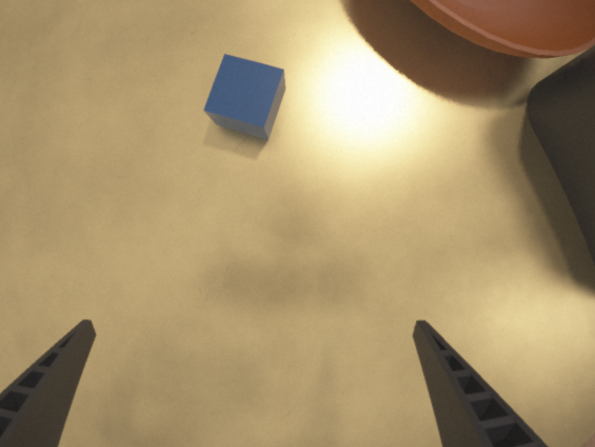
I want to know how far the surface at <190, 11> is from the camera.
Approximately 22 centimetres

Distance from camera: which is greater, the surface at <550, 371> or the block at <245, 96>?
The surface at <550, 371>

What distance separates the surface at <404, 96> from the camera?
Approximately 22 centimetres

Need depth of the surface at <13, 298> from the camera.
Approximately 22 centimetres

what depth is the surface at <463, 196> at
Approximately 22 centimetres

